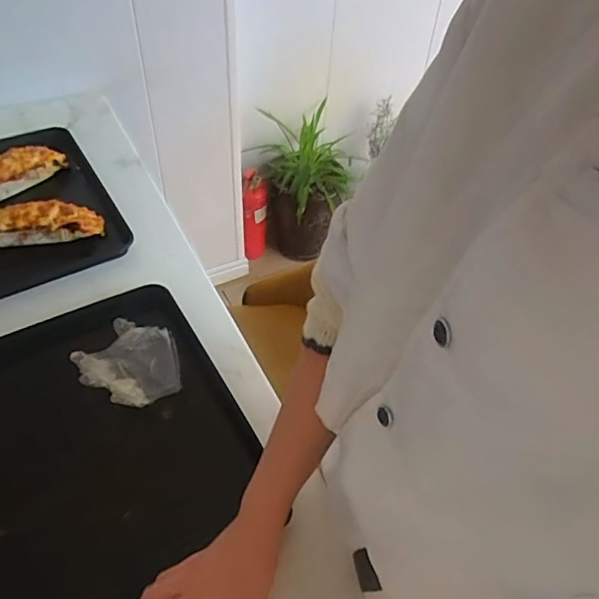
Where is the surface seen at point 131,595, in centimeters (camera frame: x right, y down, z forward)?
(-18.2, 32.0, 57.7)

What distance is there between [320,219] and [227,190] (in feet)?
1.10

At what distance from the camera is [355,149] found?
5.713ft

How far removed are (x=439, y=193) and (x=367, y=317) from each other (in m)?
0.09

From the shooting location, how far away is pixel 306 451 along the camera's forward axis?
437 mm

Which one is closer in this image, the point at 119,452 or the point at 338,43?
the point at 119,452

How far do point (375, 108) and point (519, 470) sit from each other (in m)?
1.68

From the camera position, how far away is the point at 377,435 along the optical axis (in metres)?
0.35

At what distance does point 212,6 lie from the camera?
114.6 cm

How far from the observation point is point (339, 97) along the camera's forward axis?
5.453 ft

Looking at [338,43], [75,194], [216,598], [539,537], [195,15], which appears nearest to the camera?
[539,537]

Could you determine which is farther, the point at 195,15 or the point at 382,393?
the point at 195,15

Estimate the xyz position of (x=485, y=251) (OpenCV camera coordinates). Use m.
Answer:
(0.080, -0.021, 0.230)

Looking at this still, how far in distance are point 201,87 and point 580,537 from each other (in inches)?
51.33

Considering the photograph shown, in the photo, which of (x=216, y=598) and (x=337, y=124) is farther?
(x=337, y=124)

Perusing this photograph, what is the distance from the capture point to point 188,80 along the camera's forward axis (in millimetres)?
1260

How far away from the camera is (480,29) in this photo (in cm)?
22.5

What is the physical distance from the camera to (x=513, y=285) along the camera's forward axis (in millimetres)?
226

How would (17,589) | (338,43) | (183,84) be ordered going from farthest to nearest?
(338,43), (183,84), (17,589)

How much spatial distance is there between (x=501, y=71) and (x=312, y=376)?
0.881ft

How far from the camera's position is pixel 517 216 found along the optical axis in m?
0.22

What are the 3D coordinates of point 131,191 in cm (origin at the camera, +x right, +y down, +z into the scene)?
(-42.6, -27.4, 135.3)

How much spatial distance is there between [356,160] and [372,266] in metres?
1.52
